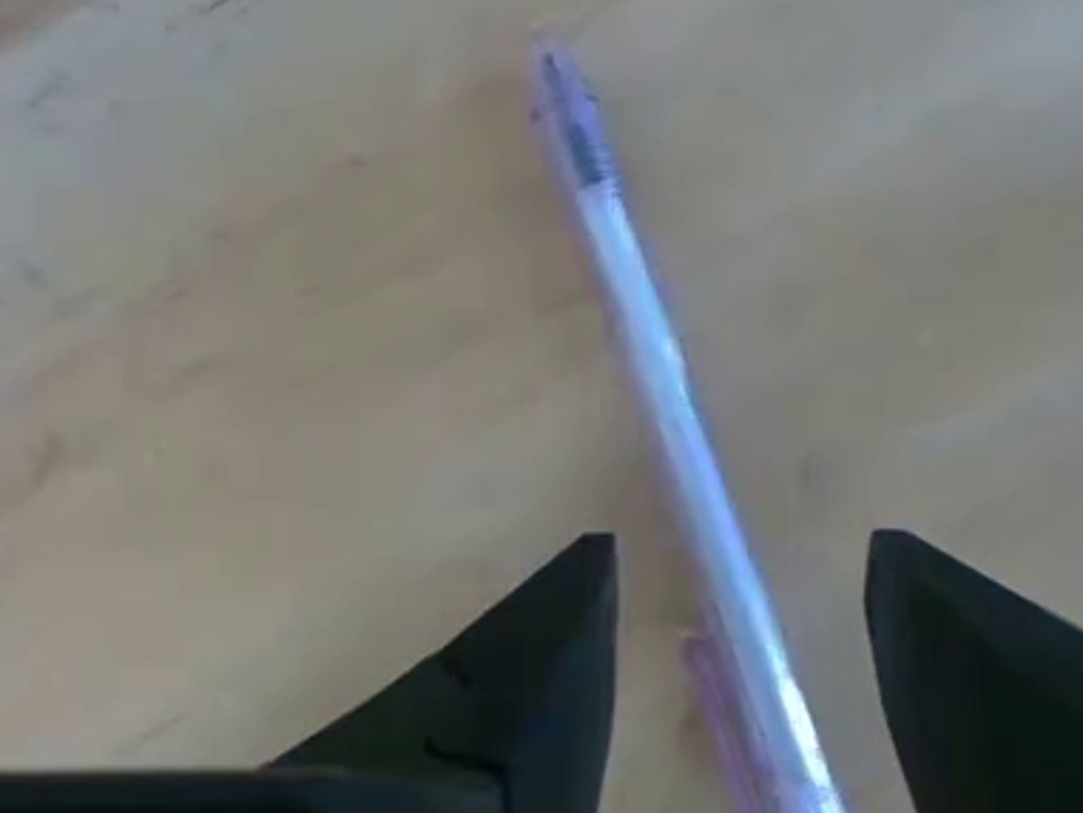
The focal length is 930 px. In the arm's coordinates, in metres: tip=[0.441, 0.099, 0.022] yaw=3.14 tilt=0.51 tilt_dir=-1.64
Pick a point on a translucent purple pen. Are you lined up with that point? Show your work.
Translucent purple pen: pixel (672, 430)
Where the gripper would land: (738, 577)
Error right in the image ≈ -0.010 m
Error up in the image ≈ 0.022 m
Image right, in the arm's axes = (cos(yaw), sin(yaw)) = (cos(3.14), sin(3.14)) = (-1.000, 0.002)
Image up, in the arm's axes = (-sin(yaw), cos(yaw)) = (-0.002, -1.000)
Move = error right × image right + error up × image up = -0.010 × (-1.000, 0.002) + 0.022 × (-0.002, -1.000) = (0.010, -0.022) m
Target = tip + move = (0.441, 0.099) + (0.010, -0.022) = (0.451, 0.077) m
Length of the move = √(0.010² + (-0.022)²) = 0.024 m
Lined up (within 0.02 m)? 0.024 ≥ 0.02, so no
